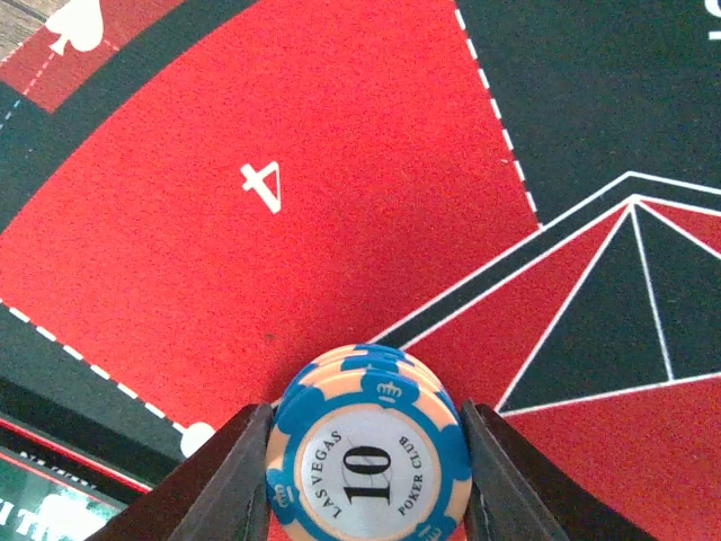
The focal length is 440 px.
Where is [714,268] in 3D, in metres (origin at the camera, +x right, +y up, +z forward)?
(0.081, 0.000, 0.099)

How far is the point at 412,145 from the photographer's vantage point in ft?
0.331

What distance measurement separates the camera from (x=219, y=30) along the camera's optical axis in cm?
10.3

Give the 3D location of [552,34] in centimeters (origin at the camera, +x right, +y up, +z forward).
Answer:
(4.5, 5.5, 10.2)

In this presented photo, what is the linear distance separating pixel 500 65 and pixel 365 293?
0.061m

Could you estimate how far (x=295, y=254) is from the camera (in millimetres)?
100

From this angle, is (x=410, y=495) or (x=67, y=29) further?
(x=67, y=29)

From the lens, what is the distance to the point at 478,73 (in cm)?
10.1

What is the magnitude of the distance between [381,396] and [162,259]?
0.058 m

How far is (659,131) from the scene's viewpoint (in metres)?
0.100

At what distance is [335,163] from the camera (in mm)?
101

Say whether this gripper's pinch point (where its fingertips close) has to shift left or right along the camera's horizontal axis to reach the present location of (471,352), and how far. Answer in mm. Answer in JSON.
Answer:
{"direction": "right", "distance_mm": 24}

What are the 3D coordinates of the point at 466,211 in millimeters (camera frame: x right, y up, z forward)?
(25, 13, 100)

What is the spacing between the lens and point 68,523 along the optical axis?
9.5 cm

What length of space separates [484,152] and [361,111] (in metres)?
0.030

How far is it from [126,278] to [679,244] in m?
0.127

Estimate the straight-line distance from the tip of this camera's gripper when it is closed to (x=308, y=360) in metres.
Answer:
0.020

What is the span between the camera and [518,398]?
98 mm

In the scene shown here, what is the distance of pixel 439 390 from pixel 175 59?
0.313 feet

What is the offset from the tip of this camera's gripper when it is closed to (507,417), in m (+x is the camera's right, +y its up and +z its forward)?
(0.032, 0.002, 0.003)

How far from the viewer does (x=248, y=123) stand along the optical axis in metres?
0.101
